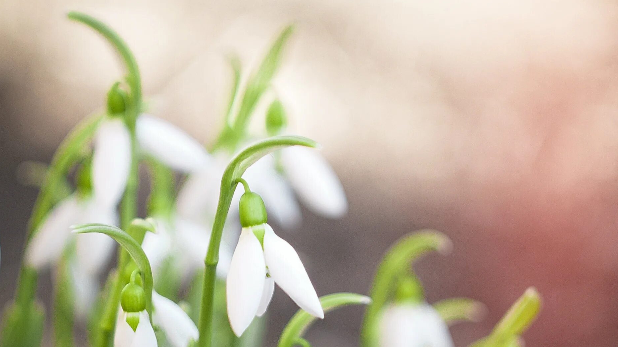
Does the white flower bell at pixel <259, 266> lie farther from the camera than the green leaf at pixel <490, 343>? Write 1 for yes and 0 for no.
0
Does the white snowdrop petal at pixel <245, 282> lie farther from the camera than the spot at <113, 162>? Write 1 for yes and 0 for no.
0
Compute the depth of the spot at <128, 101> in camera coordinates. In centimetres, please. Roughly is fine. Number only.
18
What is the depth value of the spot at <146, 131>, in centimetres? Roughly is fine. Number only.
19
